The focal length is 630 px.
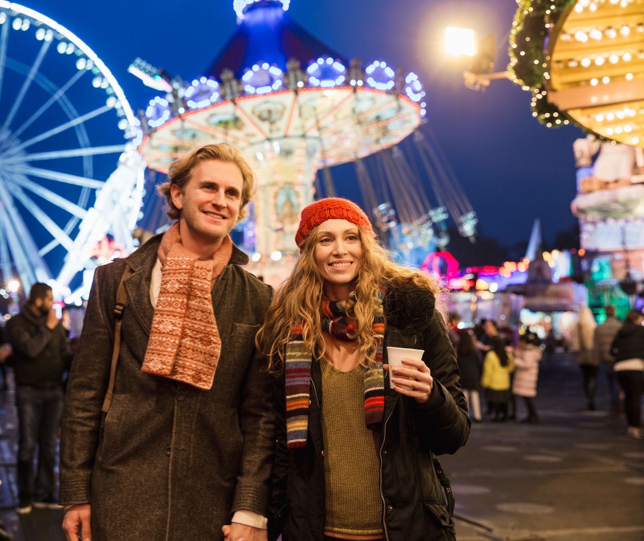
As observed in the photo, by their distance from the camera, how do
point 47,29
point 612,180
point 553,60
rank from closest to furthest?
point 553,60 < point 47,29 < point 612,180

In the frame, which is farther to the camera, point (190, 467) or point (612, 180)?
point (612, 180)

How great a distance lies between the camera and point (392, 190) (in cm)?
2734

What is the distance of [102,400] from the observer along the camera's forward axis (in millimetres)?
2529

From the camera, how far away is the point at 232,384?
2.59 meters

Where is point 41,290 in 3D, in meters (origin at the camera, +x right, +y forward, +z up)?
(-2.79, 6.23, -0.20)

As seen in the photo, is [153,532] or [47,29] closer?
[153,532]

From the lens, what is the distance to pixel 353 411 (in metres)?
2.50

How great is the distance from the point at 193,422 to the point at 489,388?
32.9 ft

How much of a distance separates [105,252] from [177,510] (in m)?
35.4

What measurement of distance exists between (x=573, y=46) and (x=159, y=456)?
20.2ft

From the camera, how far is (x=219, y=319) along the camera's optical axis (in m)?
2.66

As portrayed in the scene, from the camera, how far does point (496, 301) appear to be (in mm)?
31516

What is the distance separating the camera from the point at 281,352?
2.65 meters

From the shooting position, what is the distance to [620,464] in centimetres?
735

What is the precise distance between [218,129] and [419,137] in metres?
7.17

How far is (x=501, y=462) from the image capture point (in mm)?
7672

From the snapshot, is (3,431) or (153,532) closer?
(153,532)

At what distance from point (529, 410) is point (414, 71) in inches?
451

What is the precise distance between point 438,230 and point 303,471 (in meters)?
74.5

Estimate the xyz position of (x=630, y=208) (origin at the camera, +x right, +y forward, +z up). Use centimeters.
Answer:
(2047, 4166, 411)

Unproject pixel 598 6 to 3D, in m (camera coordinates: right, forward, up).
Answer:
(2.74, 6.22, 2.61)

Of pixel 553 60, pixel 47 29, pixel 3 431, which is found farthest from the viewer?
pixel 47 29
